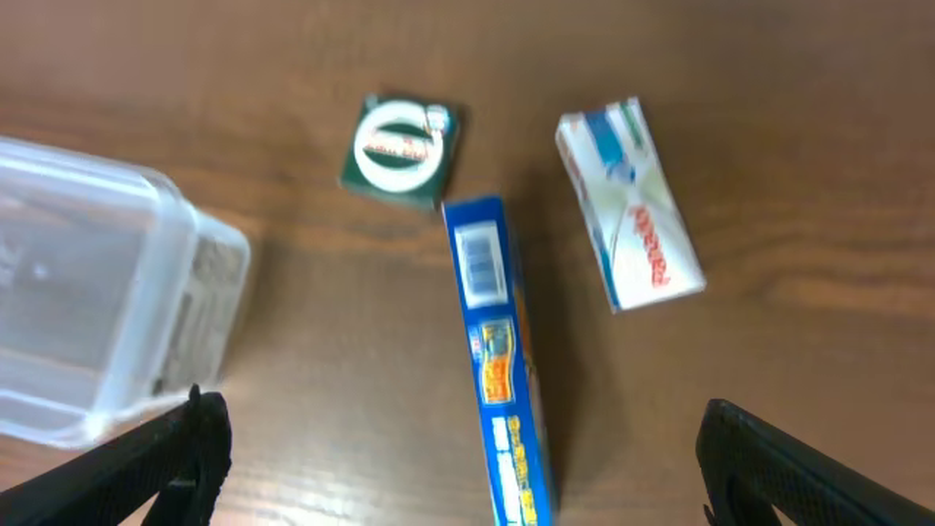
The green square packet has a width of six centimetres.
As the crow flies, the small white box near (631, 206) to the blue-and-white box near (497, 351) is thirteen centimetres.
The scene depth at the blue-and-white box near (497, 351) is twenty centimetres.
